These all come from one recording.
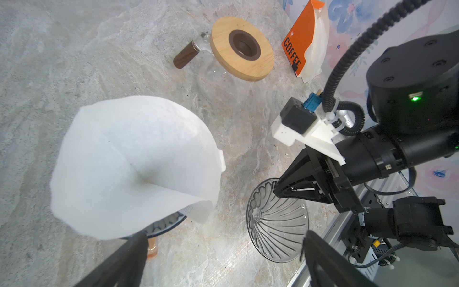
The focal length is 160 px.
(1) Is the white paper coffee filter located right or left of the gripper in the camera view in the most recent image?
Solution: Left.
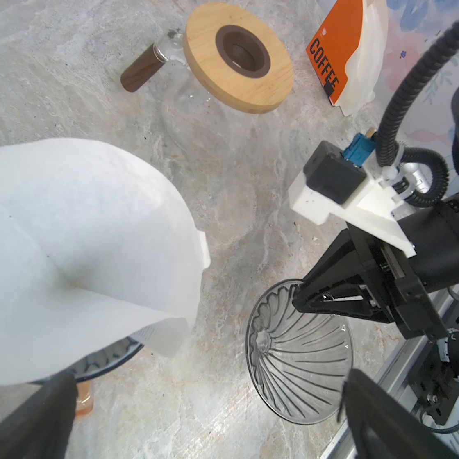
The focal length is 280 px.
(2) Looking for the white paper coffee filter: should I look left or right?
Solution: Left.
